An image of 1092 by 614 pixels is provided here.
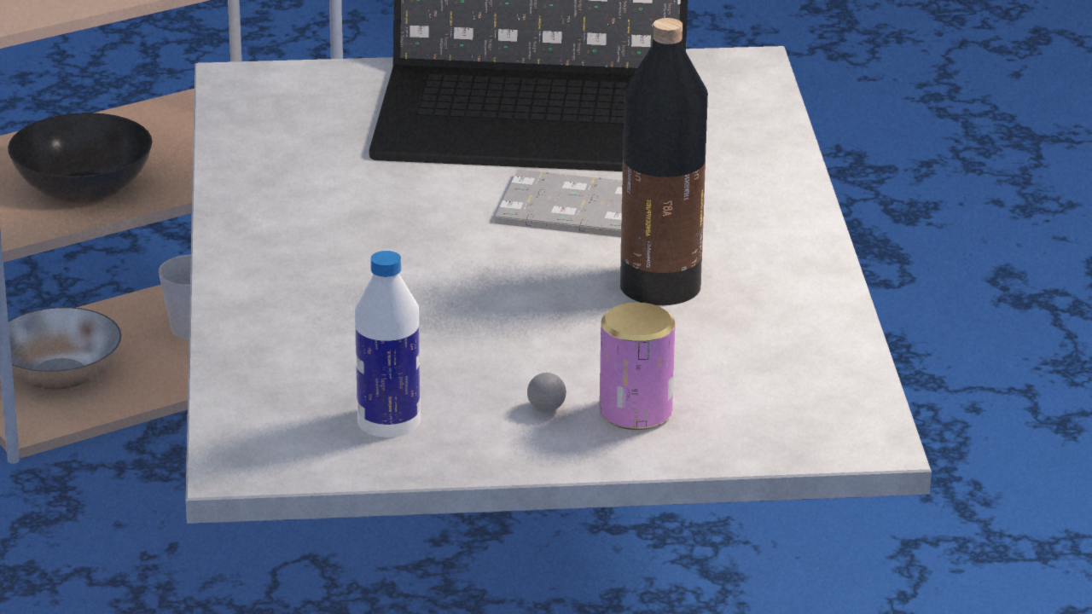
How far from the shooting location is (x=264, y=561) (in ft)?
13.780

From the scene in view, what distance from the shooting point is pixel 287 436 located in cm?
327.1

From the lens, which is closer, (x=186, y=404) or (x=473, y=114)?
(x=473, y=114)

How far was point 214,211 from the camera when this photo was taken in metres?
3.684

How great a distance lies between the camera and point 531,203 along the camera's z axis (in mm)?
3688

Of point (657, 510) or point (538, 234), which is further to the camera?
point (657, 510)

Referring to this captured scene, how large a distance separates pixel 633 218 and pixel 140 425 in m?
1.233

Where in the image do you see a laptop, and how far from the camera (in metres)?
(514,81), 3.955 metres

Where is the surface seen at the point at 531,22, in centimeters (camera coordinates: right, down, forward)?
(-1.8, -34.5, 396.6)

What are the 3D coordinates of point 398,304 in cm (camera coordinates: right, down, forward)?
(-14.4, -0.2, 320.8)

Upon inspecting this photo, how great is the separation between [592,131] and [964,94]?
170.1 centimetres

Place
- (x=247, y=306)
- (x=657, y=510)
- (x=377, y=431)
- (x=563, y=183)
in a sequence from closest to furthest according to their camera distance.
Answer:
(x=377, y=431) → (x=247, y=306) → (x=563, y=183) → (x=657, y=510)

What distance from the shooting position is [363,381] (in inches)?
127.99

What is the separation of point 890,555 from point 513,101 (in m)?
0.810

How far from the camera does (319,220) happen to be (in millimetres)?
3669

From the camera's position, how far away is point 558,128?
12.623 feet

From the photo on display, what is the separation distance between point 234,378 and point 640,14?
84.5 centimetres

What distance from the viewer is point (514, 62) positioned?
13.065 feet

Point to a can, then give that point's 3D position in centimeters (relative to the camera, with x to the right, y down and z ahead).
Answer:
(636, 366), at (9.0, 5.9, 324.5)
